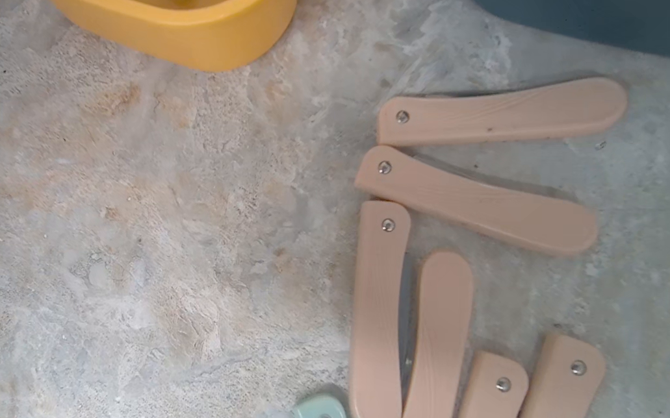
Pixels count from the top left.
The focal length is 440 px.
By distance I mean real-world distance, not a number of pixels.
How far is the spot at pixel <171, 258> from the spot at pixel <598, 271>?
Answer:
About 19.8 cm, straight-line.
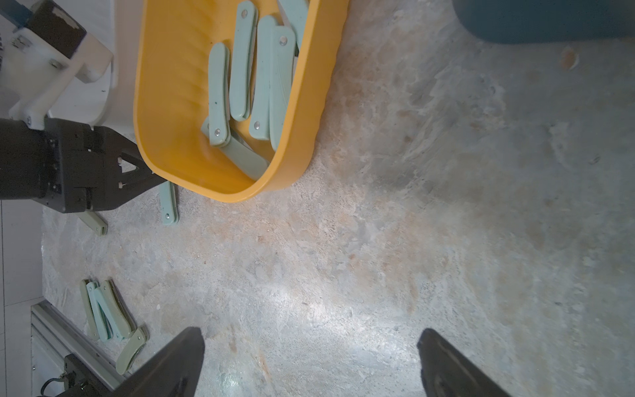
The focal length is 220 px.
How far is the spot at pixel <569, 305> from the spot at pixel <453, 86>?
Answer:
About 14.3 cm, straight-line.
